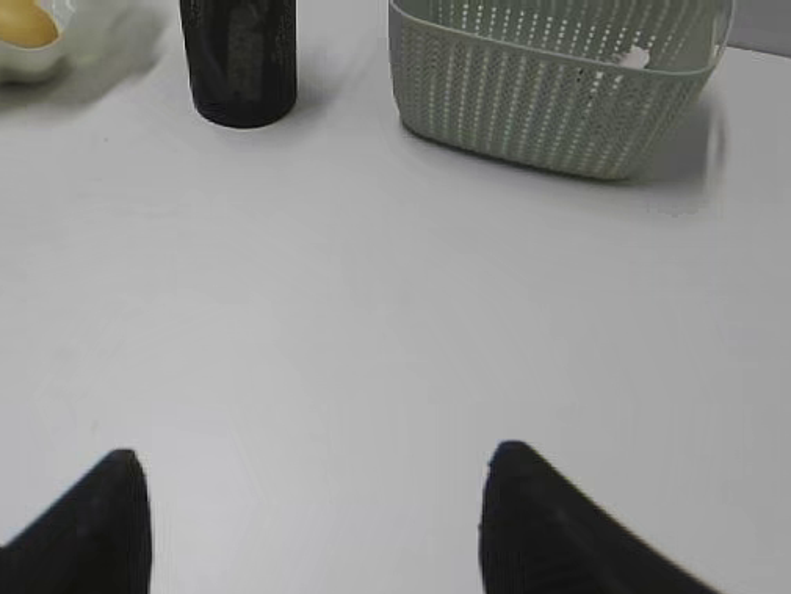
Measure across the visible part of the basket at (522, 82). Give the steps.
Actual span ≈ 18.1 cm
Opposite edges: (393, 90), (700, 90)
Span in the image = 700 - 393 = 307 px
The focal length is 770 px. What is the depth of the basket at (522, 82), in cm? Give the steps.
Distance = focal length × actual span / span in the image = 770 × 18.1 / 307 = 45.4 cm
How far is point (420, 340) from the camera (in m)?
0.415
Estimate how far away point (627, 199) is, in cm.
48.7
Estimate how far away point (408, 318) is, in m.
0.424
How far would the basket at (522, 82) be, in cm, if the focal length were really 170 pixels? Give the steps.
Distance = focal length × actual span / span in the image = 170 × 18.1 / 307 = 10.0 cm
